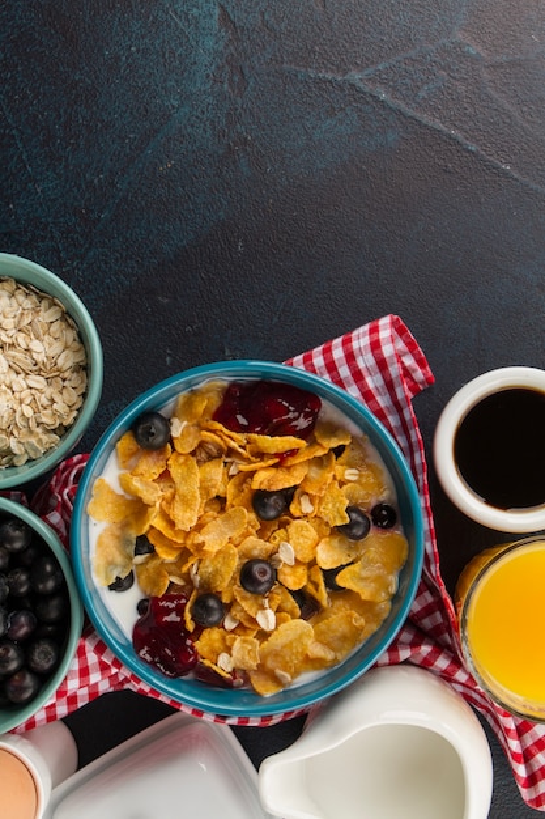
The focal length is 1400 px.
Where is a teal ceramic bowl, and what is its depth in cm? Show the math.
Location: (243, 696)
Opposite edges: (230, 717), (272, 364)
Size in pixels = sqrt((272 - 230)^2 + (717 - 364)^2) = 355 px
Actual size: about 16.0 cm
Distance from the camera = focal length * actual size / size in pixels = 1400 * 16.0 / 355 = 63.1 cm
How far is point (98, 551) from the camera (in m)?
0.637
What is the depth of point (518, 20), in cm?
72.1
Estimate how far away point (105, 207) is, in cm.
72.2
